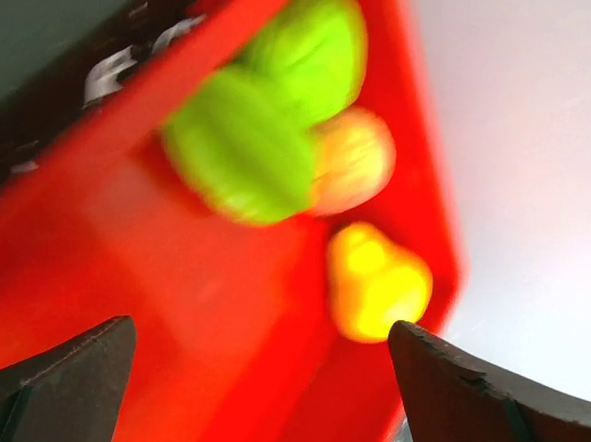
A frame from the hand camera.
<question>How far off is the red tray at pixel (257, 420) from the hand's fingertips?
Options: 5.9 cm | 10.6 cm | 19.3 cm | 35.0 cm</question>
<answer>19.3 cm</answer>
